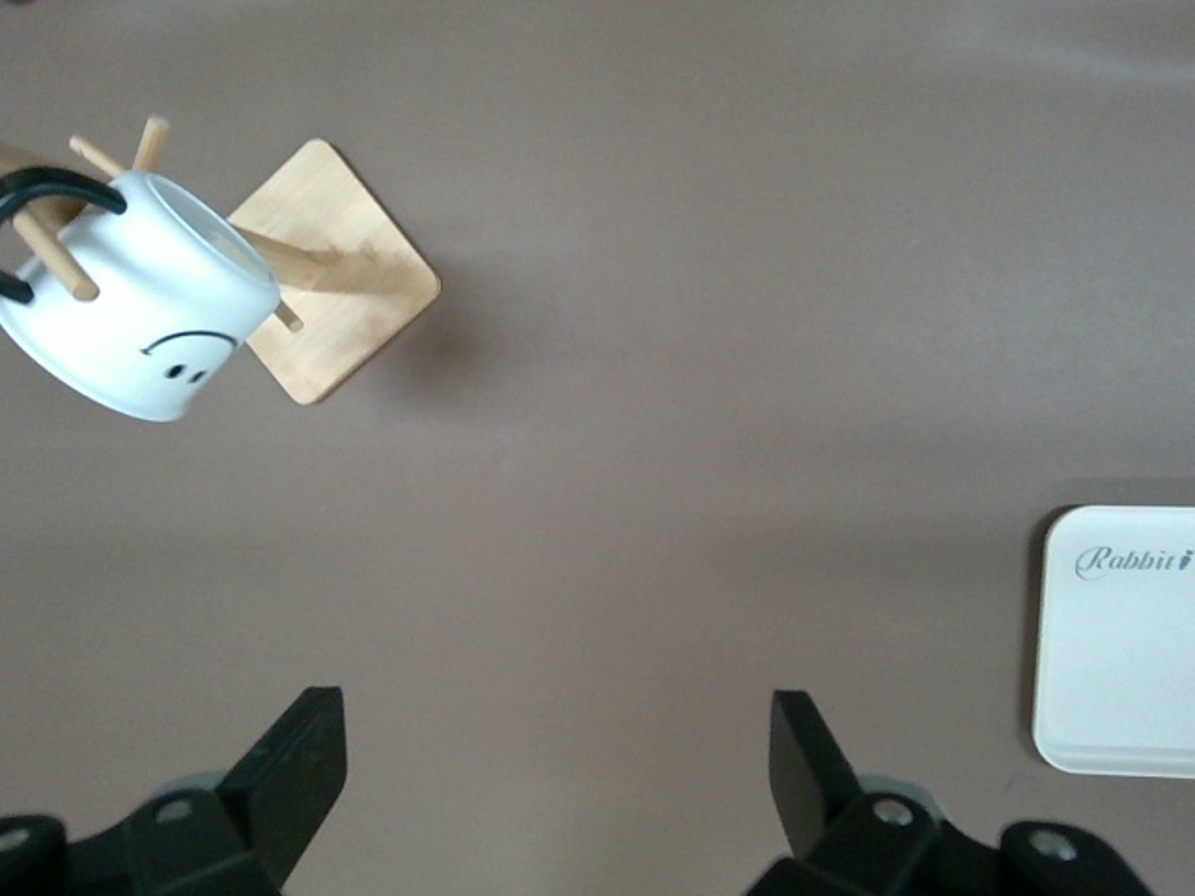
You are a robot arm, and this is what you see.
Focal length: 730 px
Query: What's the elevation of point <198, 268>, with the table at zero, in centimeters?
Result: It's 29.2 cm up.
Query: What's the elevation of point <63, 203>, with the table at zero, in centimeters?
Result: Its height is 30.0 cm.
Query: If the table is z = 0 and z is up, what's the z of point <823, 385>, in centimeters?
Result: It's 0.0 cm up.
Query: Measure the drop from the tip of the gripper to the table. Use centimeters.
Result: The tips are 43.8 cm up.
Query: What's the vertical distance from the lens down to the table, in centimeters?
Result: The camera is at 59.4 cm.
